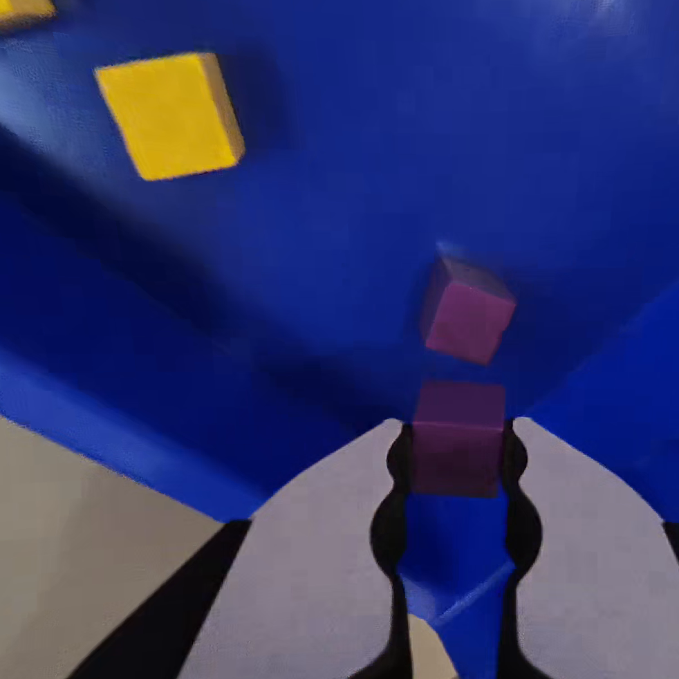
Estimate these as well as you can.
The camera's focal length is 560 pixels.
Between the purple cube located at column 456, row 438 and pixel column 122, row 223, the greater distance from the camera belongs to pixel column 122, row 223.
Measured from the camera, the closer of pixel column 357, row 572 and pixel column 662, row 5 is pixel column 357, row 572.
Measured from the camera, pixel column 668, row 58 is 14.7cm away.
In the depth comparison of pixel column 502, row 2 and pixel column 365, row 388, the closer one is pixel column 502, row 2.
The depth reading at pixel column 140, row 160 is 14.1cm.
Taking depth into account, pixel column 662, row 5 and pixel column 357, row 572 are 15.2cm apart.
